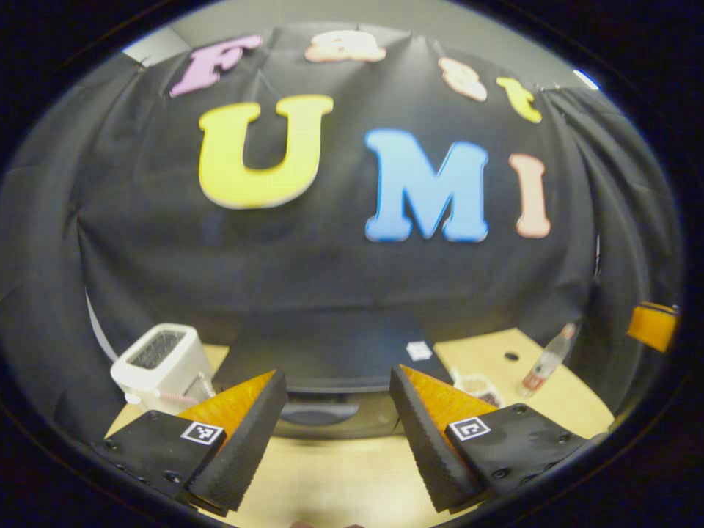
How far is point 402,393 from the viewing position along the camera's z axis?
115 millimetres

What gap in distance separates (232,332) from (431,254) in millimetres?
650

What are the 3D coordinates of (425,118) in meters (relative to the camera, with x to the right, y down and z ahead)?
(0.210, -0.448, 0.499)

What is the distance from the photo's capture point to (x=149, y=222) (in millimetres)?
473

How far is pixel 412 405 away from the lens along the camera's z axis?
9.5 cm

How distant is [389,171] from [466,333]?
0.659 meters

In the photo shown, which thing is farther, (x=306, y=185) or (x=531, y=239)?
(x=531, y=239)

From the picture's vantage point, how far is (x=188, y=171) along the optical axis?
45.7 cm

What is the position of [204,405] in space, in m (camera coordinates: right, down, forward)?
(-0.073, 0.082, 0.080)

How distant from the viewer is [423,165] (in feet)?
1.766

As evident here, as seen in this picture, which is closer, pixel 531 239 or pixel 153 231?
pixel 153 231

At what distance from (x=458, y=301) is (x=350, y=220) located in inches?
17.51

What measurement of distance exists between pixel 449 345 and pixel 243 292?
63.2cm

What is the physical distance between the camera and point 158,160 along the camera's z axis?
0.427 meters

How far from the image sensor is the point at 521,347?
55.6cm

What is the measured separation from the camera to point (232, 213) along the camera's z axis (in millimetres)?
514

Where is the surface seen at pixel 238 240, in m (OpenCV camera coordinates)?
(-0.286, -0.068, 0.541)

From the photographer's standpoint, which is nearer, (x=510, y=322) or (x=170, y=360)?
(x=170, y=360)

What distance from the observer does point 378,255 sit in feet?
1.978

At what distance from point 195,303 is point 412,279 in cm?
64.8

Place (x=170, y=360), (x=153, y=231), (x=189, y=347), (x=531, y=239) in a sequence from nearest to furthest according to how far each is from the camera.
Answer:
(x=170, y=360) → (x=189, y=347) → (x=153, y=231) → (x=531, y=239)

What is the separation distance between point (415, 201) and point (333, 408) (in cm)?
53.9

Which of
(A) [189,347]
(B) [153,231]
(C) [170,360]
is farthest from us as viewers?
(B) [153,231]
